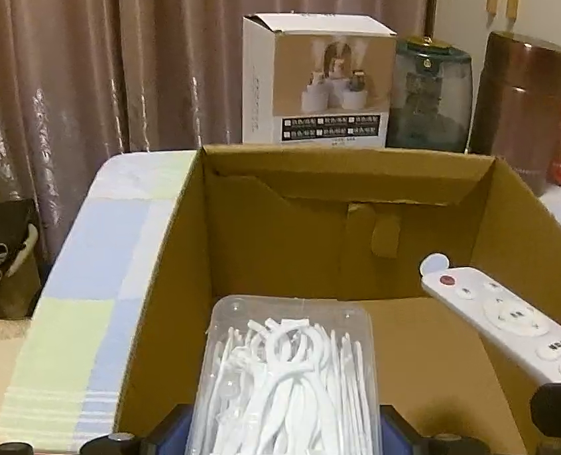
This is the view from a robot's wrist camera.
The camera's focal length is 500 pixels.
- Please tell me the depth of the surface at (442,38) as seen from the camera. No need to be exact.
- 50 in.
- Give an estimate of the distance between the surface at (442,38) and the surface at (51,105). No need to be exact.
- 45 in.
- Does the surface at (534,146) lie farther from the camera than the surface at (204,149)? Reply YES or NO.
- YES.
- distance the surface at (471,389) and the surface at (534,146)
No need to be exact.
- 14 in.
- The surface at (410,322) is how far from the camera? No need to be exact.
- 14 in.
